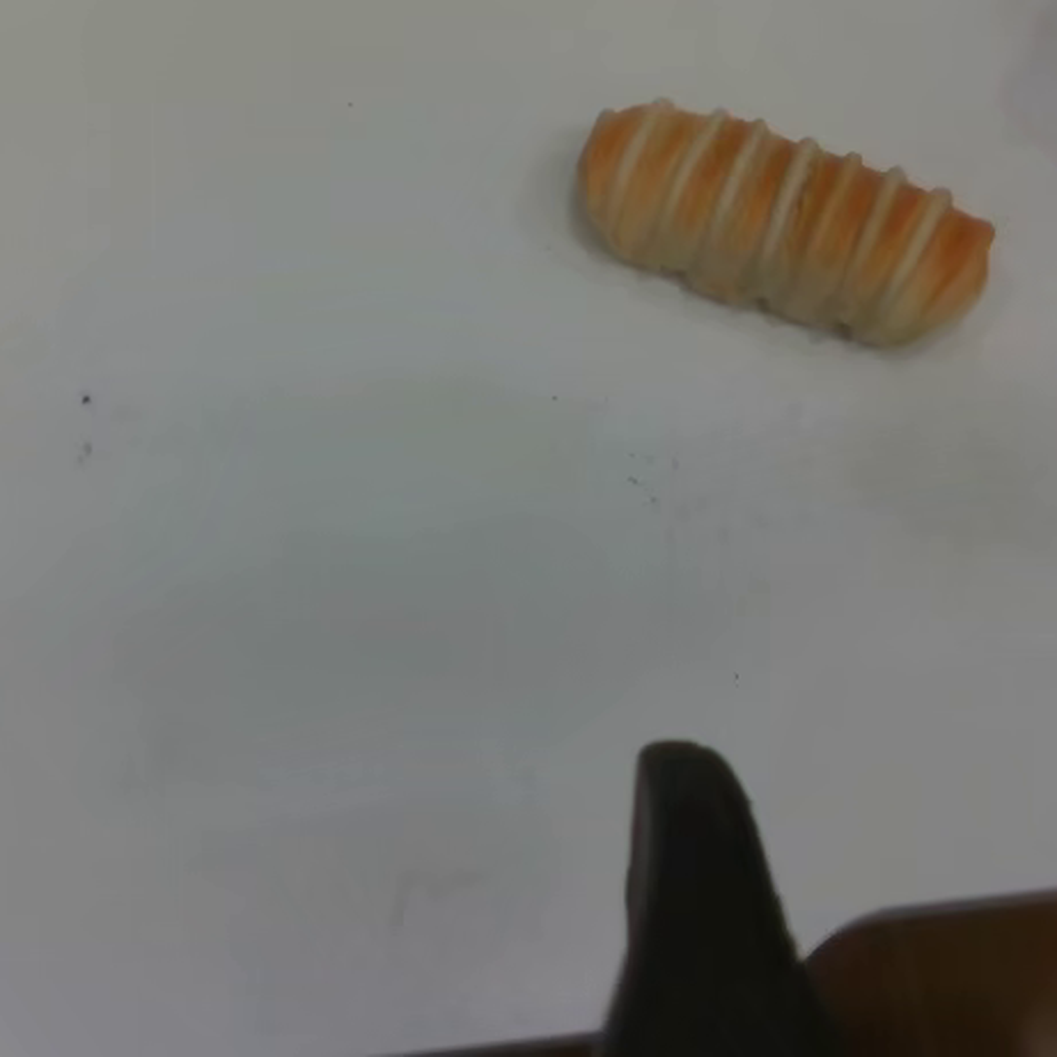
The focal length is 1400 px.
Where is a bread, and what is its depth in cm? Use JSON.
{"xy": [840, 244], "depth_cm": 44.5}
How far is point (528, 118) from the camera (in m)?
0.527
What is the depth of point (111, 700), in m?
0.409
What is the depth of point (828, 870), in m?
0.380
